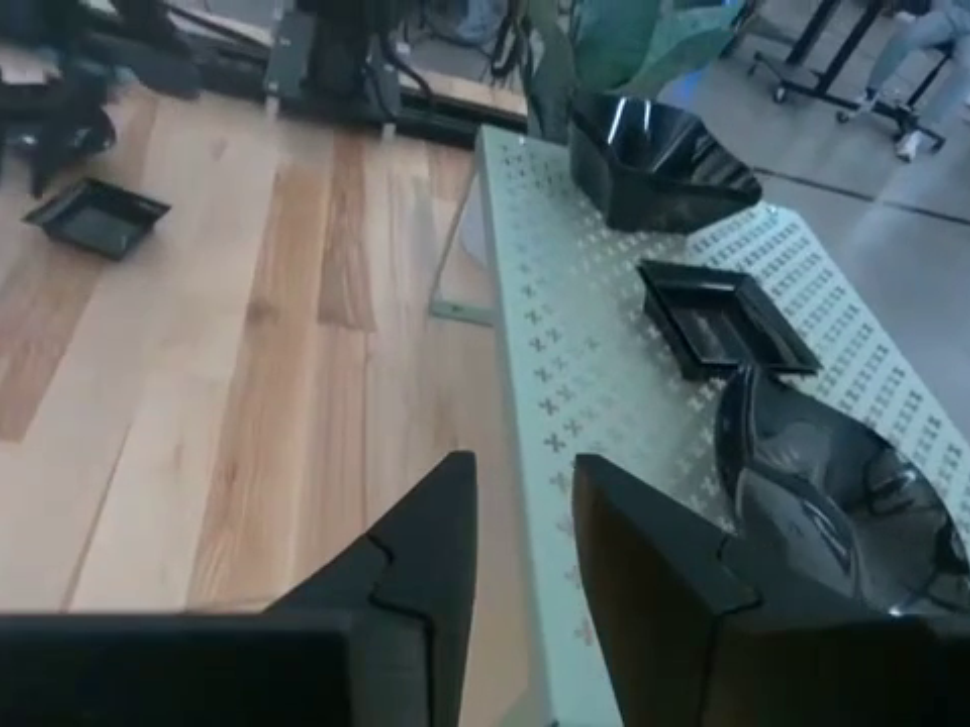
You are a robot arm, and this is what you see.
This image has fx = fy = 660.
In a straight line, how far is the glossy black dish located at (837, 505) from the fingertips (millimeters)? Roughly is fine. 140 millimetres
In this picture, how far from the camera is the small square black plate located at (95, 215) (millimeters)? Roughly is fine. 427 millimetres
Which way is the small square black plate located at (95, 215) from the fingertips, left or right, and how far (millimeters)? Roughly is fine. left by 251 millimetres
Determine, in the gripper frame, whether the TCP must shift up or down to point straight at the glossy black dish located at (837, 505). down
